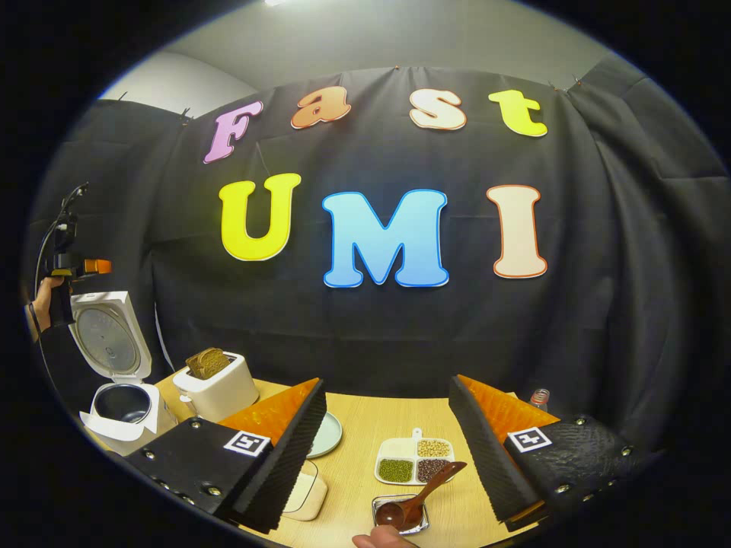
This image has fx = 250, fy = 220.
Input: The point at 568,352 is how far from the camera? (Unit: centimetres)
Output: 49.2 cm
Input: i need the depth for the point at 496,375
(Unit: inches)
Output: 23.6 in
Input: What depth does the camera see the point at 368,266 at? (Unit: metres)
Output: 0.655 m
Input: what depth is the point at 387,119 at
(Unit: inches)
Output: 25.2 in
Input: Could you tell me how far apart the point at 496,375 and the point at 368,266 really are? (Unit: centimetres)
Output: 53.4 cm
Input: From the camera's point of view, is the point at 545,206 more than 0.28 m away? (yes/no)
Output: Yes
